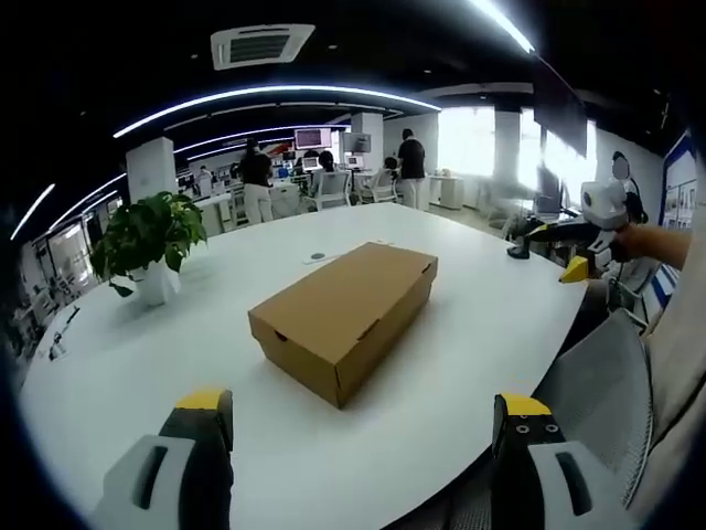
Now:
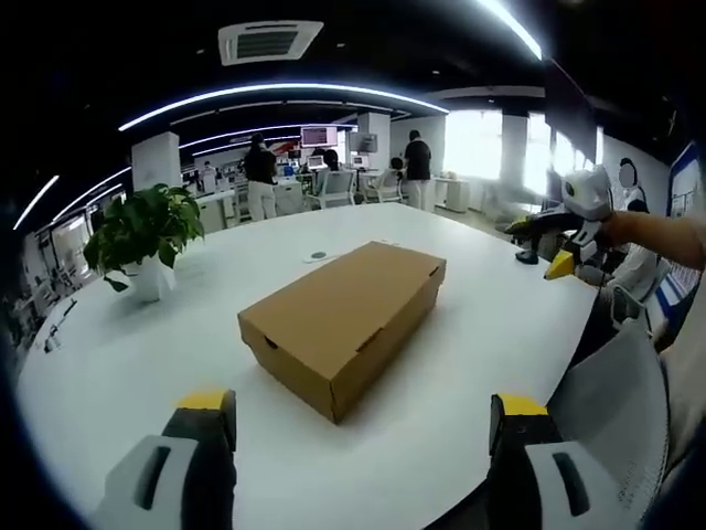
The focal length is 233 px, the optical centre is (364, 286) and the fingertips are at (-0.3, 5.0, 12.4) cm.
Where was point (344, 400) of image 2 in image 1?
[349, 383]
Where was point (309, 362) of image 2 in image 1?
[316, 350]
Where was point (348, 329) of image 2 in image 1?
[349, 321]
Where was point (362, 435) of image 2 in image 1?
[364, 419]
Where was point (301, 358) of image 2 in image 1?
[309, 347]
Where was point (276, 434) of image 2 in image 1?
[284, 421]
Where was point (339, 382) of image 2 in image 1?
[343, 366]
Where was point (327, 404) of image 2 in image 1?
[331, 390]
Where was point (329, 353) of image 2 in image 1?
[333, 342]
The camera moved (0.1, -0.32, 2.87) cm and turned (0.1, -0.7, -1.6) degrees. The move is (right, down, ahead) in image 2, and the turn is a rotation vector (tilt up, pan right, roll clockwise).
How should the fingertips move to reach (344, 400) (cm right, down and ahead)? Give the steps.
In image 1: (349, 383)
Lens distortion: too large to triangulate
Depth: about 21.8 cm
Right of the camera: about -2.0 cm
Down from the camera: about 11.6 cm
Offset = (right, down, depth) - fingertips = (-2.0, 11.6, 21.8) - (-0.3, 5.0, 12.4) = (-1.7, 6.6, 9.4) cm
Between the fingers? no
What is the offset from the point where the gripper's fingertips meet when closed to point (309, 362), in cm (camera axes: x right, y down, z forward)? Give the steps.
In image 1: (316, 350)
Lens distortion: too large to triangulate
Depth: about 19.3 cm
Right of the camera: about -4.8 cm
Down from the camera: about 6.6 cm
Offset = (right, down, depth) - fingertips = (-4.8, 6.6, 19.3) - (-0.3, 5.0, 12.4) = (-4.5, 1.6, 6.9) cm
Between the fingers? no
